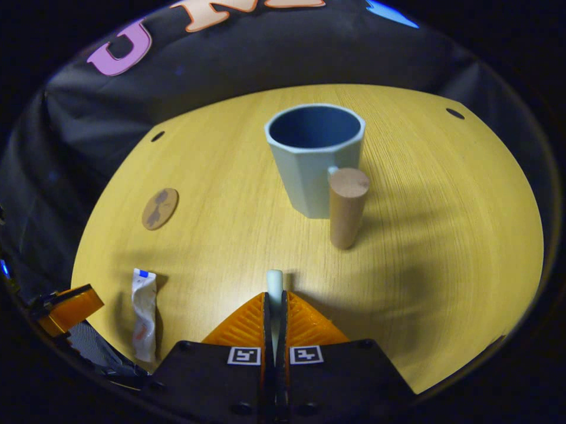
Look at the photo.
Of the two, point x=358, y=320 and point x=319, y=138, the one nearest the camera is point x=358, y=320.
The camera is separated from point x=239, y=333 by 8 centimeters.
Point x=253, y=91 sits 44 centimeters from the camera.
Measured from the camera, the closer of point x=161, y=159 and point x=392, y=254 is point x=392, y=254.
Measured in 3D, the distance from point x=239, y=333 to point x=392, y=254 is 15 centimeters.
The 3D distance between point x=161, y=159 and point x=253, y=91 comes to 33 centimeters.
